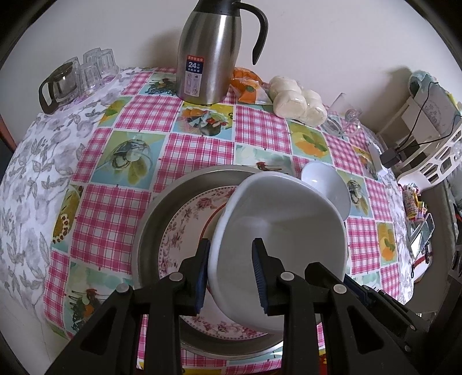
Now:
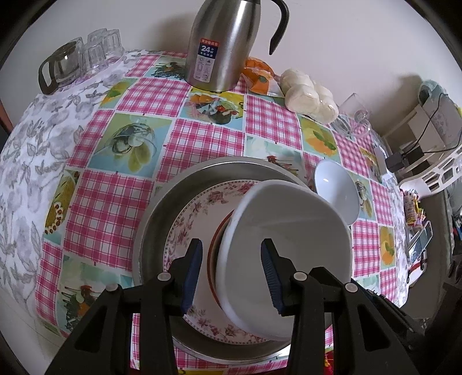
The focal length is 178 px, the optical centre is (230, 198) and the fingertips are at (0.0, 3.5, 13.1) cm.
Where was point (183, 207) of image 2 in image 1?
[175, 213]
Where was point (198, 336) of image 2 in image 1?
[191, 332]
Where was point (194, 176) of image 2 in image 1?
[184, 185]
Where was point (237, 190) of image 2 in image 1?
[224, 196]
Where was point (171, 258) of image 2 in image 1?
[166, 259]
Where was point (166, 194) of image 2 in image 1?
[159, 202]
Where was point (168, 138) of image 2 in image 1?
[163, 152]
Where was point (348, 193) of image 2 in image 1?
[339, 193]
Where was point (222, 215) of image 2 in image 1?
[212, 219]
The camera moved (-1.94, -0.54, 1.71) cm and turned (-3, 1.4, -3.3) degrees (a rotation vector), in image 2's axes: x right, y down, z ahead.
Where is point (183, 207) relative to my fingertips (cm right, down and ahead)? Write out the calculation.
Match in image 1: (175, 213)
Lens distortion: too large to triangulate
Depth ≈ 17.2 cm
Right of the camera = (x − centre x) × depth / focal length = (183 − 230) × 17.2 / 178 = -4.5 cm
Down from the camera = (y − centre y) × depth / focal length = (207 − 198) × 17.2 / 178 = 0.9 cm
Offset = (right, down, depth) − fingertips = (-4.5, 0.9, 17.2) − (0.0, 3.5, 13.1) = (-4.5, -2.6, 4.1) cm
Between the fingers? no
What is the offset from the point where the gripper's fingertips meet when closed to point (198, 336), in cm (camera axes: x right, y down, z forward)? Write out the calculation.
Match in image 1: (191, 332)
Lens distortion: too large to triangulate
Depth ≈ 12.7 cm
Right of the camera ≈ -3.0 cm
Down from the camera ≈ 12.9 cm
Offset = (right, down, depth) − fingertips = (-3.0, 12.9, 12.7) − (0.0, 3.5, 13.1) = (-3.0, 9.4, -0.4) cm
Between the fingers? no
